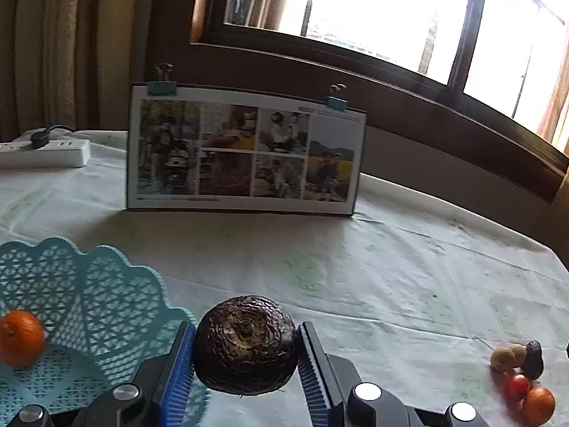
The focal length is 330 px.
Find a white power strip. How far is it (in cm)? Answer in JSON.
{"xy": [37, 154], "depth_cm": 39.8}
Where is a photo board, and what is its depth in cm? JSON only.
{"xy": [245, 150], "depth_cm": 36.4}
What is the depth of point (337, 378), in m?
0.084
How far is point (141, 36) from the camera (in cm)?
65.2
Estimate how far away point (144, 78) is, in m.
0.733
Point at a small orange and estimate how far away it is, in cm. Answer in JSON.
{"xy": [19, 337], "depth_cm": 16.6}
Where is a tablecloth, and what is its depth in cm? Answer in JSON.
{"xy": [353, 285], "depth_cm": 31.5}
